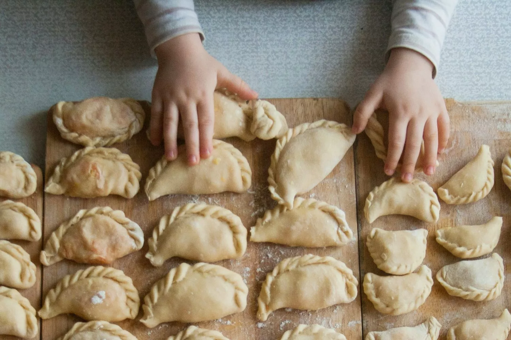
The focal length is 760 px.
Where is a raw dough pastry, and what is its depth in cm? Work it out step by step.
Location: (195, 294)
Edges: (142, 306), (246, 285)
Size in the image = √((246 − 142)² + (306 − 285)²) = 106 px
True size ≈ 9.7 cm
Depth = focal length × true size ÷ size in the image = 760 × 9.7 ÷ 106 = 69.5 cm
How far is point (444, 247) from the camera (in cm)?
72.2
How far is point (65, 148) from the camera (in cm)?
72.8
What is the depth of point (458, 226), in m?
0.725
